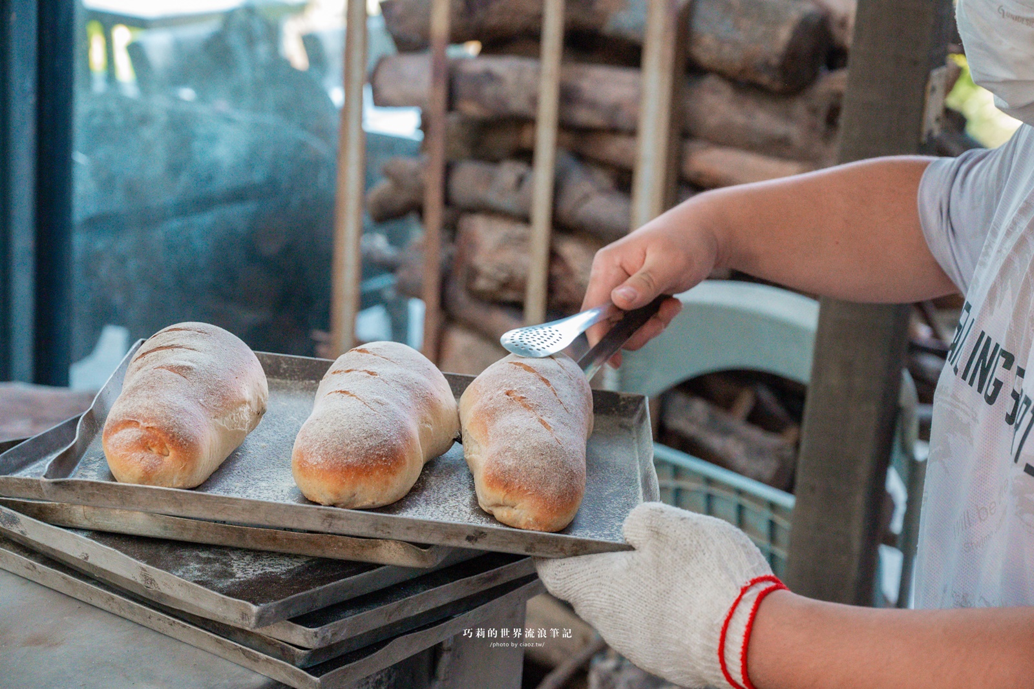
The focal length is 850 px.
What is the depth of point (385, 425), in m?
1.140
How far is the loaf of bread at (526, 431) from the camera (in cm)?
115.7
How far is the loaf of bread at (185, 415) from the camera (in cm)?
114.6
